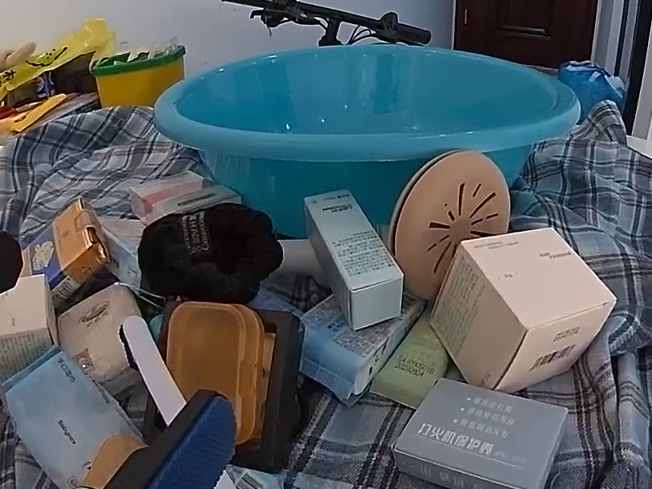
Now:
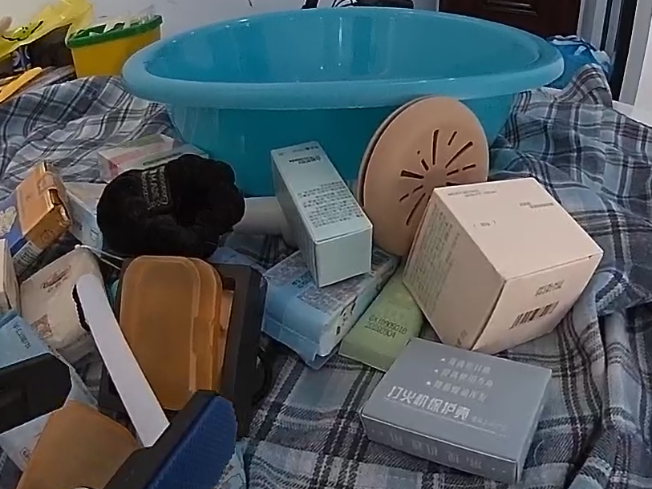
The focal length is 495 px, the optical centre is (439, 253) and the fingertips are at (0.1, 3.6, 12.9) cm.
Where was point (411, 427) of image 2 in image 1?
[439, 461]
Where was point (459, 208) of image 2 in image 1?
[485, 261]
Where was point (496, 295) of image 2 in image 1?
[519, 341]
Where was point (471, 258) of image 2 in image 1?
[495, 308]
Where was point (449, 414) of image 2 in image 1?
[474, 449]
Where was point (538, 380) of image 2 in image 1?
[555, 417]
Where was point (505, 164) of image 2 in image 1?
[524, 208]
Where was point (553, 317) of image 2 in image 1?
[570, 357]
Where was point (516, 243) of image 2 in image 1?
[537, 293]
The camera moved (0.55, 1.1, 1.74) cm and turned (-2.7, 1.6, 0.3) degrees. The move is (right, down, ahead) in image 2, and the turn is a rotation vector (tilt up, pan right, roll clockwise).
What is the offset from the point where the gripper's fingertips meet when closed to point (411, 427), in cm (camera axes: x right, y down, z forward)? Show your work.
Match in image 1: (439, 461)
Lens distortion: too large to triangulate
Estimated depth ~ 17.3 cm
Right of the camera ~ -1.0 cm
Down from the camera ~ 6.4 cm
From the fingertips = (right, down, depth) - fingertips = (-1.0, 6.4, 17.3) - (0.1, 3.6, 12.9) = (-1.1, 2.8, 4.4) cm
Between the fingers? no
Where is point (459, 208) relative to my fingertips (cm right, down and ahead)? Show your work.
Match in image 1: (485, 261)
Lens distortion: small
Without the rotation = (485, 261) rotated by (2.7, -1.6, -0.3) degrees = (471, 237)
Parallax in y = 237 - 208 = 29 px
Pixels from centre = 237 - 253 = -16 px
Depth = (focal length * move down - pixels from centre * move ahead) / parallax = (495 * 1.1 - (-16) * 1.74) / 29 = (544.5 - (-27.84)) / 29 = 572.34 / 29 = 19.7 cm
Right of the camera = (x - centre x) * depth / focal length = (459 - 439) * 19.7 / 495 = 0.8 cm
Down from the camera = (y - centre y) * depth / focal length = (208 - 253) * 19.7 / 495 = -1.8 cm
From the fingertips = (right, down, depth) - fingertips = (0.8, -1.8, 19.7) - (0.1, 3.6, 12.9) = (0.7, -5.4, 6.8) cm
Between the fingers? no
